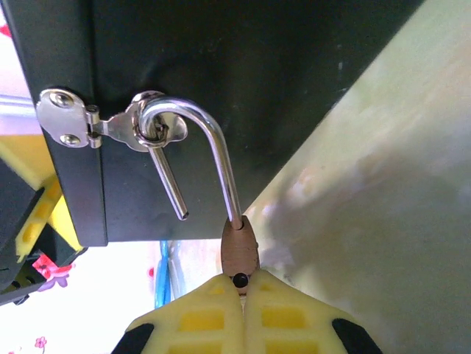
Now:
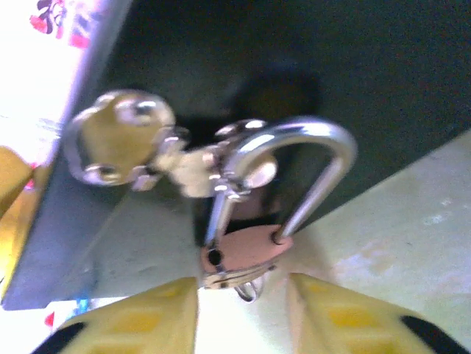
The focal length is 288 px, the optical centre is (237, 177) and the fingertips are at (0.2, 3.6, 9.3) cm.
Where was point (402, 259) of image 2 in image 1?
[319, 180]
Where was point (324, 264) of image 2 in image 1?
[281, 194]
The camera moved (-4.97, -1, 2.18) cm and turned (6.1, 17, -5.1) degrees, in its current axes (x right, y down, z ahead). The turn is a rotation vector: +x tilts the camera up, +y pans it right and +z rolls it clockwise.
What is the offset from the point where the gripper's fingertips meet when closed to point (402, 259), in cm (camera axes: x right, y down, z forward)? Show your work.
Same point in image 1: (319, 180)
Lens distortion: small
With the camera's turn undone = (319, 180) rotated by (-6.1, -17, 5.1) degrees = (230, 214)
Parallax in x = 230 - 402 = -172 px
Pixels from centre = 230 - 237 = -7 px
Depth = (focal length * move right - pixels from centre * move ahead) / parallax = (288 * (-4.97) - (-7) * 2.18) / (-172) = (-1431.36 - (-15.26)) / (-172) = -1416.1 / (-172) = 8.2 cm
Right of the camera = (x - centre x) * depth / focal length = (402 - 237) * 8.2 / 288 = 4.7 cm
Down from the camera = (y - centre y) * depth / focal length = (259 - 177) * 8.2 / 288 = 2.3 cm
From the fingertips = (right, down, depth) - fingertips = (4.7, 2.3, 8.2) - (0.2, 3.6, 9.3) = (4.5, -1.3, -1.1) cm
Would the fingertips close on that exact spot? maybe
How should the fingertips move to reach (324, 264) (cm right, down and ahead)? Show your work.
Same point in image 1: (281, 194)
Lens distortion: small
With the camera's turn undone = (281, 194) rotated by (-6.1, -17, 5.1) degrees = (192, 225)
Parallax in x = 192 - 324 = -132 px
Pixels from centre = 192 - 237 = -45 px
Depth = (focal length * move right - pixels from centre * move ahead) / parallax = (288 * (-4.97) - (-45) * 2.18) / (-132) = (-1431.36 - (-98.1)) / (-132) = -1333.26 / (-132) = 10.1 cm
Right of the camera = (x - centre x) * depth / focal length = (324 - 237) * 10.1 / 288 = 3.1 cm
Down from the camera = (y - centre y) * depth / focal length = (264 - 177) * 10.1 / 288 = 3.1 cm
From the fingertips = (right, down, depth) - fingertips = (3.1, 3.1, 10.1) - (0.2, 3.6, 9.3) = (2.9, -0.5, 0.8) cm
Would the fingertips close on that exact spot? maybe
